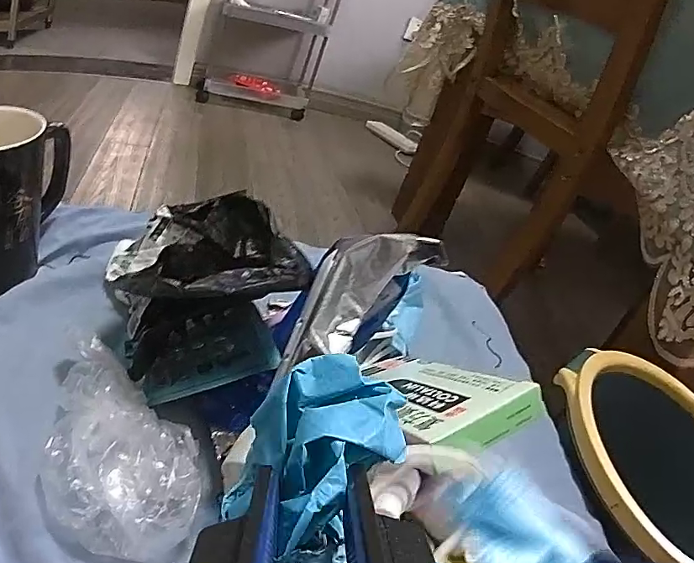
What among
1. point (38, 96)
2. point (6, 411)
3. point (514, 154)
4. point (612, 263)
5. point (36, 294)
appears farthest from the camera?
point (514, 154)

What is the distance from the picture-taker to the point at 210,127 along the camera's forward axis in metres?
1.326

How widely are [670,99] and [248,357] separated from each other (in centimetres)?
58.6

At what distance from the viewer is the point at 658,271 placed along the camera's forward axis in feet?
1.784

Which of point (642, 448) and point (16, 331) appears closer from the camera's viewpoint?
point (16, 331)

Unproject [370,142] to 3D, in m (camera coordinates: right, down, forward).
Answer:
(0.077, -0.452, 1.631)

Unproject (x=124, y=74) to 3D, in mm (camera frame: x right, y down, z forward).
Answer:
(-741, -742, 1570)

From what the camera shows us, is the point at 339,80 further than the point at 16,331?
Yes

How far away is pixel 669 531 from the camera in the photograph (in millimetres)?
444

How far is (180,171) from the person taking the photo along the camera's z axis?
1.064 m

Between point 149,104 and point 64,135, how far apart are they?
1167 millimetres

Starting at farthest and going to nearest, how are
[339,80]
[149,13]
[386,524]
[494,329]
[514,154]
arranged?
[149,13]
[514,154]
[339,80]
[494,329]
[386,524]

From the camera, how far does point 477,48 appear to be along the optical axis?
904 mm

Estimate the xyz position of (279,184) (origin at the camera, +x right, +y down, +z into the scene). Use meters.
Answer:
(-0.151, -0.224, 1.159)

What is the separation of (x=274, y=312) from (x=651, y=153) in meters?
0.507

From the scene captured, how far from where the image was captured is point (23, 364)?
25.8 centimetres

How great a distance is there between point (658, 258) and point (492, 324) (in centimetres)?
26.2

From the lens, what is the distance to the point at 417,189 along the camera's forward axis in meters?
1.102

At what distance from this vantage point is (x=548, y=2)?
2.311 ft

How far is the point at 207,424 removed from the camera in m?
0.278

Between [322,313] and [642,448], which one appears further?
[642,448]

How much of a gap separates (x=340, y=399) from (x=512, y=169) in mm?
1981
